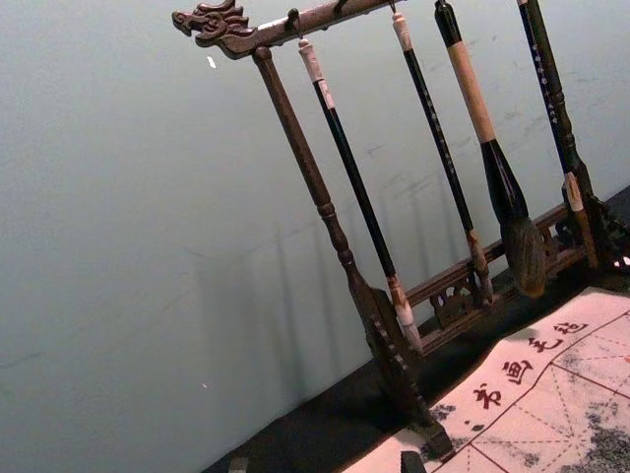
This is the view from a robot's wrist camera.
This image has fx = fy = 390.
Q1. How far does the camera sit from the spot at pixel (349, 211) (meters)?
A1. approximately 0.381 meters

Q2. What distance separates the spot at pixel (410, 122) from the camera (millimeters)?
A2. approximately 405 millimeters

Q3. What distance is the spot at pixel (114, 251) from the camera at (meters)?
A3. approximately 0.333 meters

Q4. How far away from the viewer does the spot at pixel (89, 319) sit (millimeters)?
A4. approximately 328 millimeters

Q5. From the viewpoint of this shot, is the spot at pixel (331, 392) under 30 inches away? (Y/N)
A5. Y

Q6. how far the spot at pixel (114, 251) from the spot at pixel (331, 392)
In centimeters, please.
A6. approximately 22.9 centimeters

